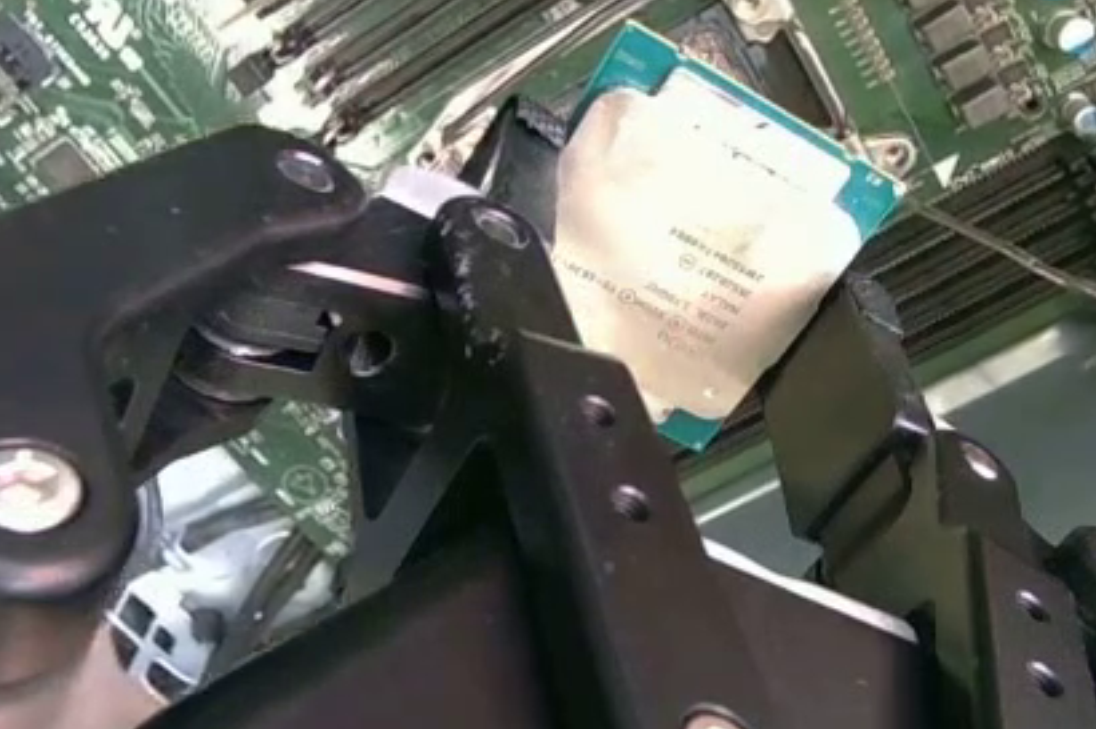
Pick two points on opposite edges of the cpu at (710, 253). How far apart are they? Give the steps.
Real span ≈ 4.4 cm
Endpoints: (567, 140), (802, 325)
Apparent span = √((802 − 567)² + (325 − 140)²) = 299 px
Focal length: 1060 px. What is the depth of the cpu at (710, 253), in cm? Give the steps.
Distance from the camera = focal length × real span / apparent span = 1060 × 4.4 / 299 = 15.6 cm
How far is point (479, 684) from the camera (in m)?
0.069
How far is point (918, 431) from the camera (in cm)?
12.7
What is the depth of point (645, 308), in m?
0.154
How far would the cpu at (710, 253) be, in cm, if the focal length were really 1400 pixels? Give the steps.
Distance from the camera = focal length × real span / apparent span = 1400 × 4.4 / 299 = 20.6 cm
